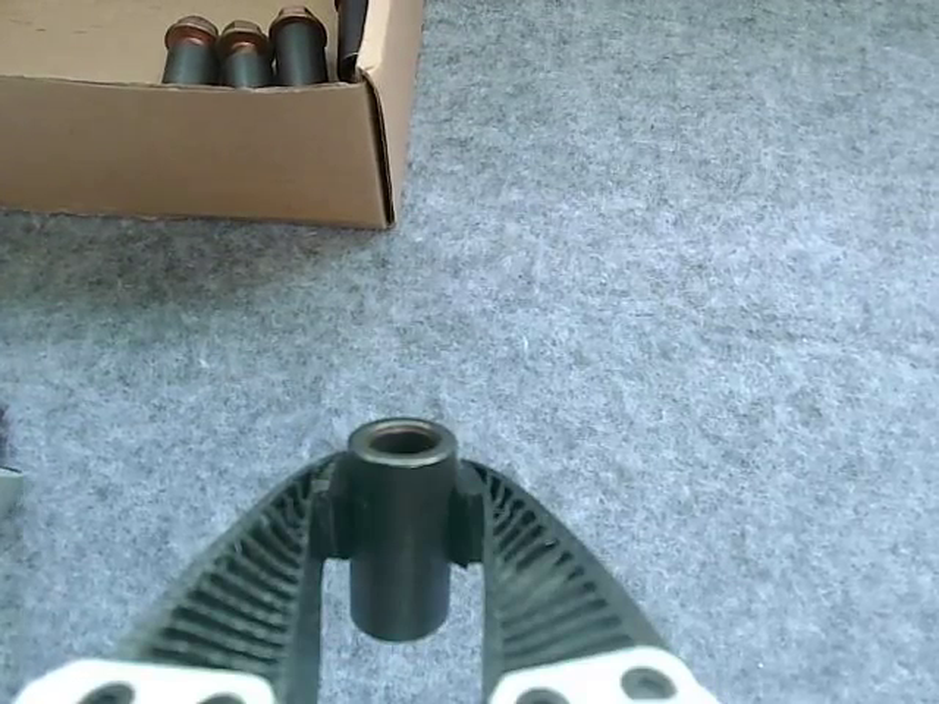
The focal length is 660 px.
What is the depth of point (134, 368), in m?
0.21
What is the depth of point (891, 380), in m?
0.20
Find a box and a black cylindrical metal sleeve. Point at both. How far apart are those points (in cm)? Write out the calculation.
Box: pixel (99, 140), depth ≈ 17.6 cm
Black cylindrical metal sleeve: pixel (399, 462), depth ≈ 10.8 cm
Offset in the image plane ≈ 11.5 cm
Depth offset = 17.6 − 10.8 = 6.8 cm
Total distance = √(offset in the image plane² + depth offset²) = √(11.5² + 6.8²) = 13.4 cm
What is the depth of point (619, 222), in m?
0.22
